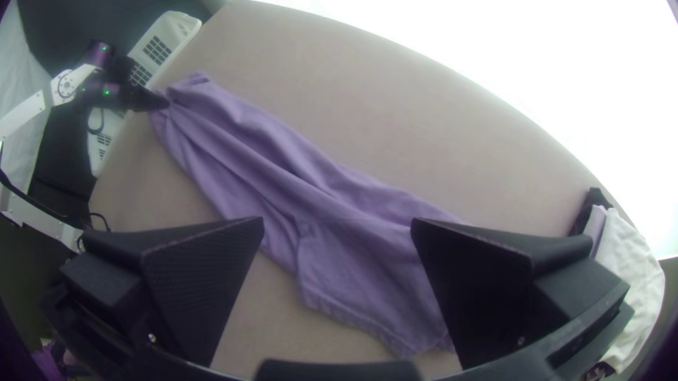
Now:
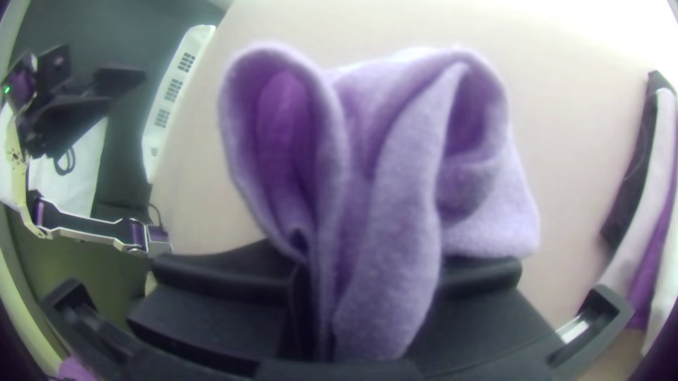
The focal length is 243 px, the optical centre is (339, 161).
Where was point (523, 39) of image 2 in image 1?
[511, 153]
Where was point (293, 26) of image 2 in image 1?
[309, 68]
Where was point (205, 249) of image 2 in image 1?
hidden
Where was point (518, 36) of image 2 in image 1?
[508, 150]
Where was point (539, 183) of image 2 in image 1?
hidden
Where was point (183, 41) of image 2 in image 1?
[156, 23]
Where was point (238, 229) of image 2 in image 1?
hidden
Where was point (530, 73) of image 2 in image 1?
[510, 182]
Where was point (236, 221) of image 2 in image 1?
hidden
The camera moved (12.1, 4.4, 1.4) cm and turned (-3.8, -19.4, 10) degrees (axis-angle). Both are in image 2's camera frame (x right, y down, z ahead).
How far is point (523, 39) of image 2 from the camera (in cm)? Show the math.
In image 1: (511, 153)
Lens distortion: too large to triangulate
Depth ≈ 15.6 cm
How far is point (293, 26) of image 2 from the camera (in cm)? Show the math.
In image 1: (309, 68)
Lens distortion: too large to triangulate
Depth ≈ 34.3 cm
